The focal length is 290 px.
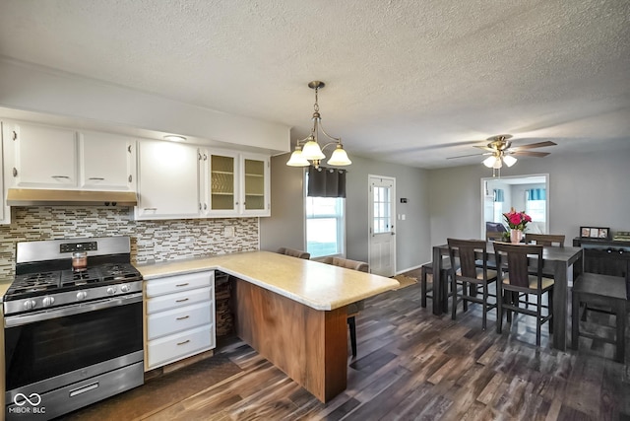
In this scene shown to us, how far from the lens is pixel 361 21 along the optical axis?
1.48m

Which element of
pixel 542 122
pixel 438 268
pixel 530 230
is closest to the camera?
pixel 542 122

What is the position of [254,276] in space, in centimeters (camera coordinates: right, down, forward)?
(-48, 53, 230)

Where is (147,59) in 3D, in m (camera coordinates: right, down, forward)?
(-1.08, -0.97, 1.86)

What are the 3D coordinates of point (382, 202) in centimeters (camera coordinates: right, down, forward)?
(135, -16, 576)

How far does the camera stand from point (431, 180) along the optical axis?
6930mm

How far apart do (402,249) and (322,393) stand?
4532mm

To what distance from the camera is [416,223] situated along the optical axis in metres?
6.63

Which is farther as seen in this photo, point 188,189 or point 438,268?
point 438,268

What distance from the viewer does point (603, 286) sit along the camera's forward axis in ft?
9.85

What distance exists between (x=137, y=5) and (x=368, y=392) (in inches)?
110

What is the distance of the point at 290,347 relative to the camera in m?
2.36

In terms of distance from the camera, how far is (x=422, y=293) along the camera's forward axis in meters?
4.08

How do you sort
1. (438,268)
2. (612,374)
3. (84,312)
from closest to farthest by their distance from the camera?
(84,312), (612,374), (438,268)

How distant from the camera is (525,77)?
210 cm

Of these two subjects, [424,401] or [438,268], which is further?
[438,268]

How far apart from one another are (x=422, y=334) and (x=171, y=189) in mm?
3034

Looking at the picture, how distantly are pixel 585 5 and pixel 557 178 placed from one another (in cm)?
490

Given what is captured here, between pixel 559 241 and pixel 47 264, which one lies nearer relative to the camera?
pixel 47 264

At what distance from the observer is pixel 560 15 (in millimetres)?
1433

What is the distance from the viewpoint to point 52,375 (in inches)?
76.1

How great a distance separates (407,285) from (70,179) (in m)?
4.87

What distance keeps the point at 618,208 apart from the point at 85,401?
7.14 metres
